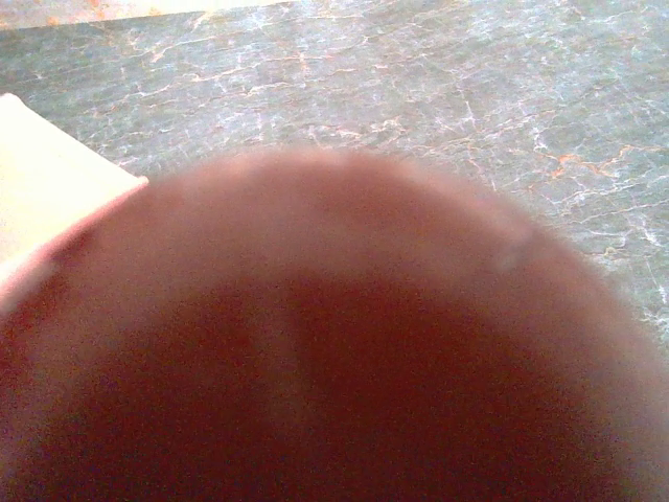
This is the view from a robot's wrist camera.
* **depth to point 99,113:** 40.8 centimetres.
* **camera range to point 606,54:** 36.7 centimetres.
* **point 640,44–point 99,113 distance:** 51.9 centimetres.
* **3D distance between point 69,108 and point 606,54:** 52.5 centimetres.
* **true distance point 351,51 to point 189,132:** 18.0 centimetres.
* **point 640,44 camera distance:** 36.8 centimetres.
* **depth reading for point 116,156:** 37.4 centimetres.
